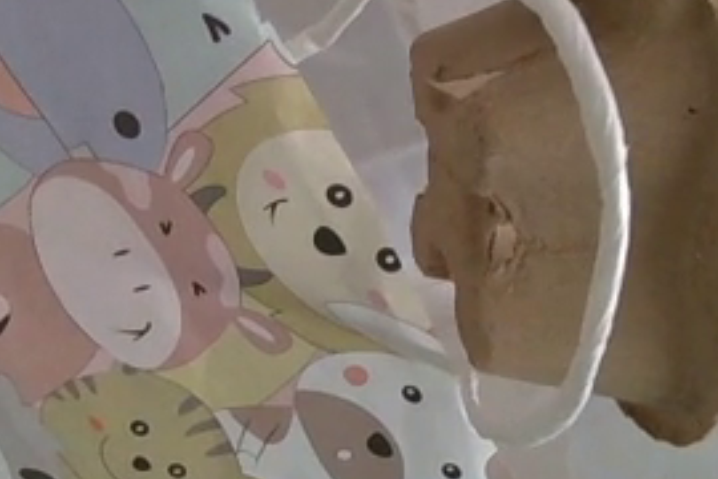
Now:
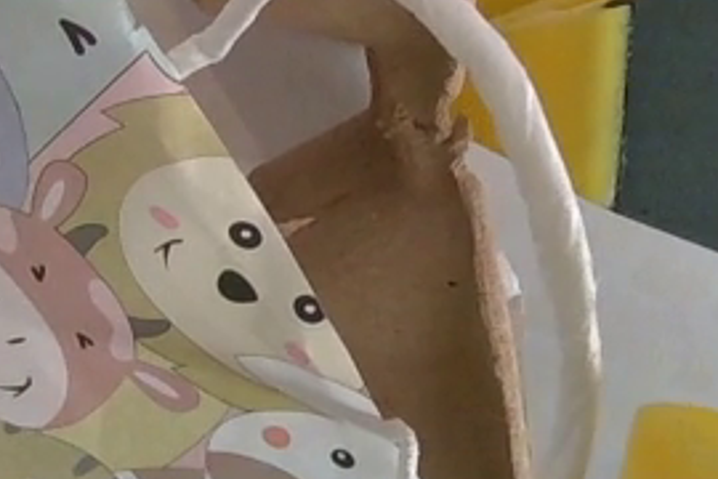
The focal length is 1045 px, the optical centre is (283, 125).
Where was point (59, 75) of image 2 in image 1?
[198, 60]
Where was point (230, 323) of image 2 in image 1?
[321, 273]
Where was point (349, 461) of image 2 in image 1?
[417, 396]
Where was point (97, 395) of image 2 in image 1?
[204, 338]
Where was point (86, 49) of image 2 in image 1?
[222, 38]
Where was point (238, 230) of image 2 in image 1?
[333, 191]
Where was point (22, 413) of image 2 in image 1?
[140, 355]
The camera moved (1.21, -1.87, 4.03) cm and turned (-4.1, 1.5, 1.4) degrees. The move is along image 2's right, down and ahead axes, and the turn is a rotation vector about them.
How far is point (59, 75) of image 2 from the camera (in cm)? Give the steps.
Same point in image 1: (198, 60)
Lens distortion: small
Corrected for the turn = (198, 60) rotated by (4.1, -1.5, -1.4) degrees = (167, -13)
Parallax in x = 167 - 59 = 108 px
Pixels from centre = 167 - 283 = -116 px
Depth = (focal length * move right - pixels from centre * move ahead) / parallax = (1045 * 1.21 - (-116) * 4.03) / 108 = (1264.45 - (-467.48)) / 108 = 1731.93 / 108 = 16.0 cm
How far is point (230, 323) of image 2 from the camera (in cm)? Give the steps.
Same point in image 1: (321, 273)
Lens distortion: small
Corrected for the turn = (321, 273) rotated by (4.1, -1.5, -1.4) degrees = (296, 197)
Parallax in y = 197 - 323 = -126 px
Pixels from centre = 197 - 125 = 72 px
Depth = (focal length * move down - pixels from centre * move ahead) / parallax = (1045 * (-1.87) - 72 * 4.03) / (-126) = (-1954.15 - 290.16) / (-126) = -2244.31 / (-126) = 17.8 cm
